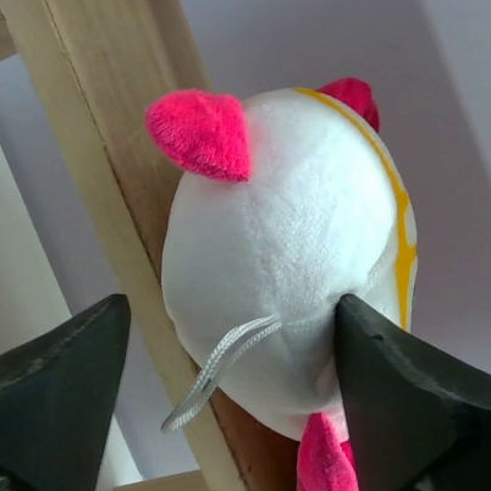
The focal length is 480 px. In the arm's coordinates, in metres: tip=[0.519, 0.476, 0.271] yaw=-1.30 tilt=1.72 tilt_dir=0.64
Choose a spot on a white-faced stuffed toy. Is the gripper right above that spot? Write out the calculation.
White-faced stuffed toy: pixel (293, 218)
Going straight down, the gripper lands at: (228, 301)
Offset right in the image ≈ -0.021 m (measured parallel to the ground, though from here the point appears right of the landing spot)
Offset up in the image ≈ -0.006 m (measured parallel to the ground, though from here the point appears above the landing spot)
Image right, in the arm's axes = (cos(yaw), sin(yaw)) = (cos(-1.30), sin(-1.30)) = (0.267, -0.964)
Image up, in the arm's axes = (-sin(yaw), cos(yaw)) = (0.964, 0.267)
Move = offset right × image right + offset up × image up = -0.021 × (0.267, -0.964) + (-0.006) × (0.964, 0.267) = (-0.011, 0.019) m
Target = tip + move = (0.519, 0.476) + (-0.011, 0.019) = (0.508, 0.495) m
Distance to move = √((-0.011)² + 0.019²) = 0.022 m
Lined up (within 0.02 m)? 0.022 ≥ 0.02, so no
